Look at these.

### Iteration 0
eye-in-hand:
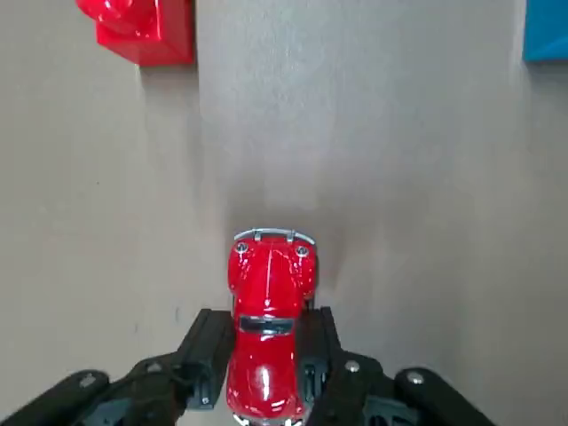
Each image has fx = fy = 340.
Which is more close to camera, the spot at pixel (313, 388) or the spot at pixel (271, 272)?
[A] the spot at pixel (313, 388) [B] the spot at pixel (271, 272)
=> [A]

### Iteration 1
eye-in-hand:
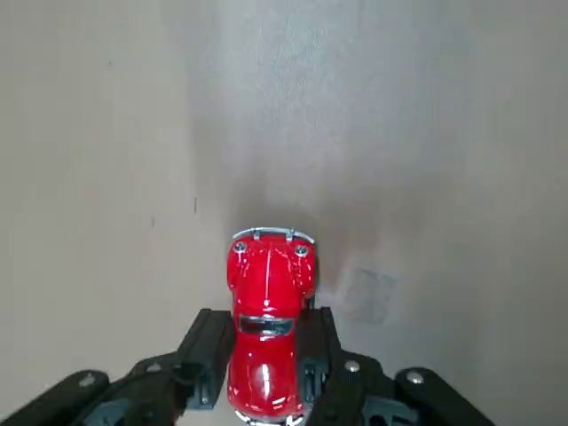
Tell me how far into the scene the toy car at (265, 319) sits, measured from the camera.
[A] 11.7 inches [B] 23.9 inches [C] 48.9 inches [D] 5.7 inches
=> [D]
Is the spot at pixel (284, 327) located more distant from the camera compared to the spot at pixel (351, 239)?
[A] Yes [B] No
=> [B]
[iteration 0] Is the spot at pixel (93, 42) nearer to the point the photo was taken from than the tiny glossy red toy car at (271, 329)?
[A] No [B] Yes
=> [A]
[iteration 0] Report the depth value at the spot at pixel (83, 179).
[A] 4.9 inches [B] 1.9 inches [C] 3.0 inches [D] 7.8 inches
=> [D]

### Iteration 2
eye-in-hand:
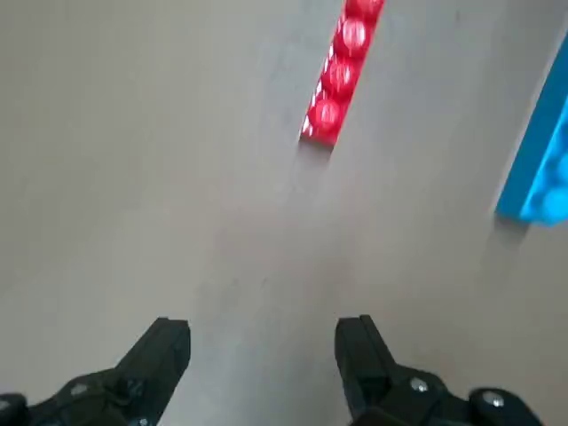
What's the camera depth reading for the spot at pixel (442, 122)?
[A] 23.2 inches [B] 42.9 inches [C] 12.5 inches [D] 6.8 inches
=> [C]
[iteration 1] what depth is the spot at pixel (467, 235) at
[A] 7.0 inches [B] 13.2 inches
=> [A]

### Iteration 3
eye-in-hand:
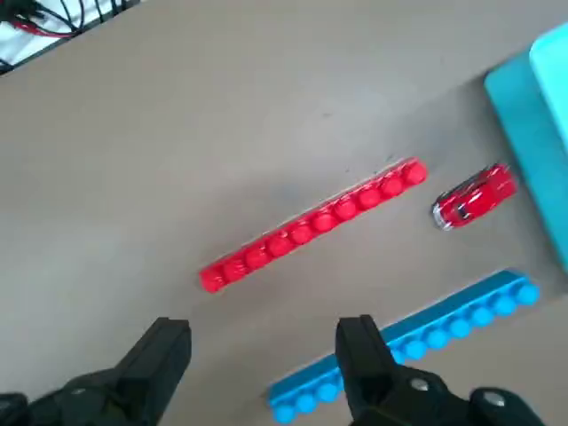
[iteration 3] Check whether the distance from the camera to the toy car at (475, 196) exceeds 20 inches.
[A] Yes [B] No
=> [B]
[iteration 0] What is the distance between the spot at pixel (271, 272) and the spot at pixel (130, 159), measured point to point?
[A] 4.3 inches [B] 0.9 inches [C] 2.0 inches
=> [A]
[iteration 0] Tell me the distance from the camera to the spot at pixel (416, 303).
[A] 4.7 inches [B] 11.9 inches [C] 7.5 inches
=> [C]
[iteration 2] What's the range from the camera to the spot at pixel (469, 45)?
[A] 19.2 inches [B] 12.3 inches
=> [B]
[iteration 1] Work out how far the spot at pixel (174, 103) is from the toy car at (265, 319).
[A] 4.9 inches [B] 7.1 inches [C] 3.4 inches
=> [A]
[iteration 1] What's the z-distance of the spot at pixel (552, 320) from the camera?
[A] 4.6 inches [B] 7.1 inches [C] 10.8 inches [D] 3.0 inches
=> [B]
